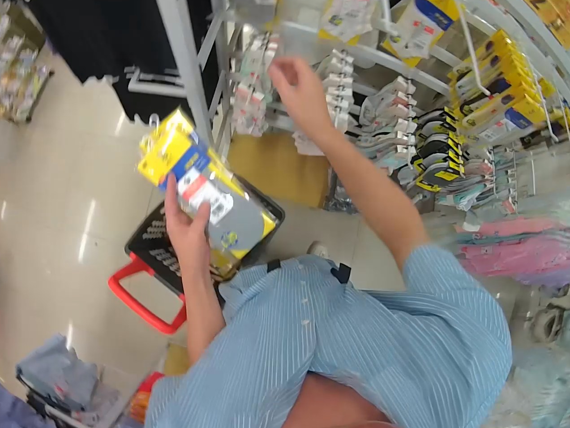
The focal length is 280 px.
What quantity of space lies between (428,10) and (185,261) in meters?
0.66

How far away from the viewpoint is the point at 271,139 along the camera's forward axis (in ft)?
4.78

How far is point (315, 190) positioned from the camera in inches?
58.27

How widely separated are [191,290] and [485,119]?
2.247ft

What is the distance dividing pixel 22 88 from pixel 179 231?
2010 millimetres

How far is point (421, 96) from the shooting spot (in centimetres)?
83.5

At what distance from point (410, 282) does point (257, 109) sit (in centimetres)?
44.9

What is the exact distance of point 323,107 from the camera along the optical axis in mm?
382

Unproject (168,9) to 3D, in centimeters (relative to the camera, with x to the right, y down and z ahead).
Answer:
(-15.3, -29.5, 28.8)

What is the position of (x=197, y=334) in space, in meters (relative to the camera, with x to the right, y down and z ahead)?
(-0.139, 0.206, 0.416)

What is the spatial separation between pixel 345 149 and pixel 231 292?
421mm

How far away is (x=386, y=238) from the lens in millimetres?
432

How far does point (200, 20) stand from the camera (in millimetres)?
625

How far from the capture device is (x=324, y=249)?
153.7 cm

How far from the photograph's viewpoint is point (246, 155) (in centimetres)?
147.5

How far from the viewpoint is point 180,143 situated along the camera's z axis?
40.4 centimetres

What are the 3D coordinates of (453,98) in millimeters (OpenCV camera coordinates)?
(439, -272, 556)
